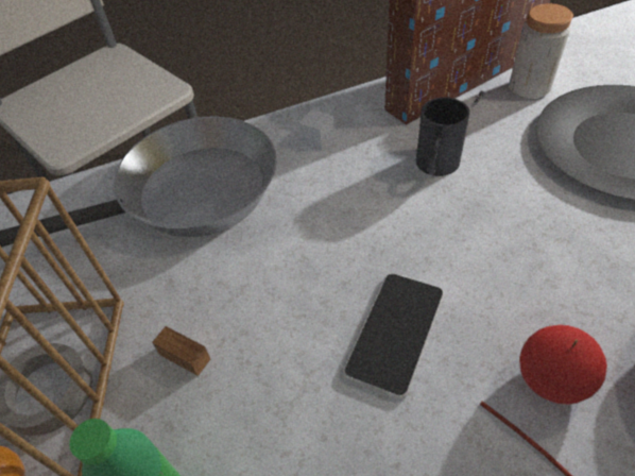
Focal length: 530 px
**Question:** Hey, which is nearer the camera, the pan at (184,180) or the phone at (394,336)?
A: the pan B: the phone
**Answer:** B

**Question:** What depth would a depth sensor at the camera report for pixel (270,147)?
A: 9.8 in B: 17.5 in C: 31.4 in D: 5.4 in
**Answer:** C

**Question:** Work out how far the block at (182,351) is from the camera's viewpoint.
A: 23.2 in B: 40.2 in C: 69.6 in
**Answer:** A

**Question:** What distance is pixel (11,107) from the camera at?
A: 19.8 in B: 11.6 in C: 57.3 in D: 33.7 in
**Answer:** C

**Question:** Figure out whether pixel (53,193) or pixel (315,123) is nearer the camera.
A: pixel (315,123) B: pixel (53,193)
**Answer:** B

